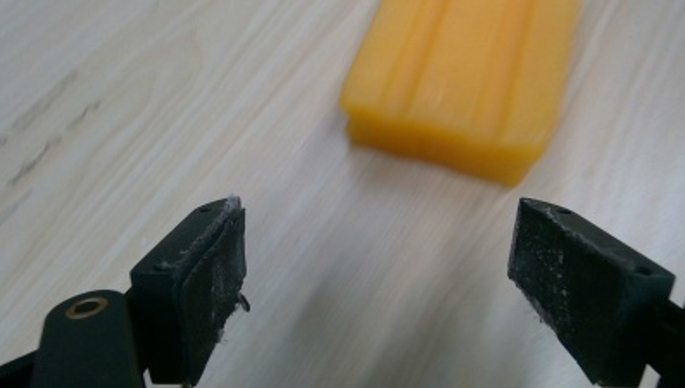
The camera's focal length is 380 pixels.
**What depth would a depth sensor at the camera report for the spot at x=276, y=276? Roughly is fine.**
I'd say 14 cm.

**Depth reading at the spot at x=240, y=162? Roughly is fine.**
Estimated at 16 cm.

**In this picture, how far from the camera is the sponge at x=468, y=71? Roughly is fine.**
13 cm from the camera.

